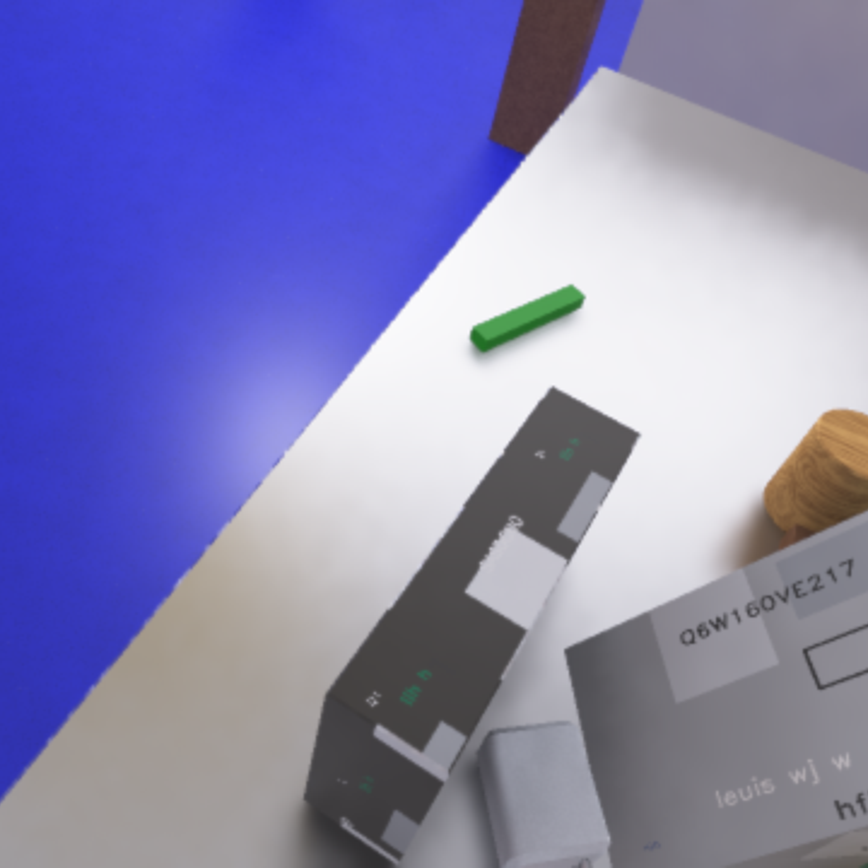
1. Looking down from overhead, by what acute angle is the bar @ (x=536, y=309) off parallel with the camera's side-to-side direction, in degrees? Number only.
39
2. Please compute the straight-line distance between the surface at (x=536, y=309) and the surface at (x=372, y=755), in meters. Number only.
0.300
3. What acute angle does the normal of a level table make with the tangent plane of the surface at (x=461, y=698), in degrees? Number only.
90
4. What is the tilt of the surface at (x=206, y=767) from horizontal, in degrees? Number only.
0
